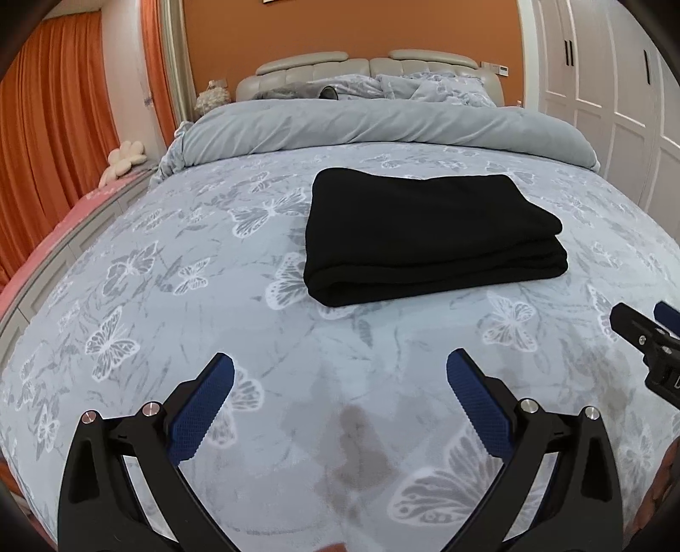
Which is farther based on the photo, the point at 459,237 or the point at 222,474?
the point at 459,237

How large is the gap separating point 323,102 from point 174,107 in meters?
1.356

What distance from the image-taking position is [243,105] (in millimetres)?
887

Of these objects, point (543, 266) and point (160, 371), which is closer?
point (160, 371)

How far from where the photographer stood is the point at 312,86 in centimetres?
99.6

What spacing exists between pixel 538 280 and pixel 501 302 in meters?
0.072

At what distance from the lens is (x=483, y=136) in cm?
65.9

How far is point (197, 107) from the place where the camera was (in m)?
1.490

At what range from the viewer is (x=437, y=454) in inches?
5.27

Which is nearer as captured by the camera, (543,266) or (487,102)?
(543,266)

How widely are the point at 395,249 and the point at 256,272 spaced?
165 mm

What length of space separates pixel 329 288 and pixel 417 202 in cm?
14.6

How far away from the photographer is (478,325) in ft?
0.684

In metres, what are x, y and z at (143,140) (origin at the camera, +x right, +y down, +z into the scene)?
(-1.525, -1.062, 1.410)

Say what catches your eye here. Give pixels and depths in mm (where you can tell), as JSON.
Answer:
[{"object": "black pants", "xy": [429, 237], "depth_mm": 241}, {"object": "padded headboard", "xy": [306, 68], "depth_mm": 1299}, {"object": "grey butterfly-print bed cover", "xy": [212, 297], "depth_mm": 273}, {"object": "pink bench", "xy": [63, 224]}, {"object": "rolled grey duvet", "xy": [382, 123], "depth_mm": 722}]

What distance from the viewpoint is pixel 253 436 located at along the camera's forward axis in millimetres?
156

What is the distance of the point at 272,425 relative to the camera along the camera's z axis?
6.40 inches

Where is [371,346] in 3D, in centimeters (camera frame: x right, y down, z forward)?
(2.7, 5.7, 20.9)
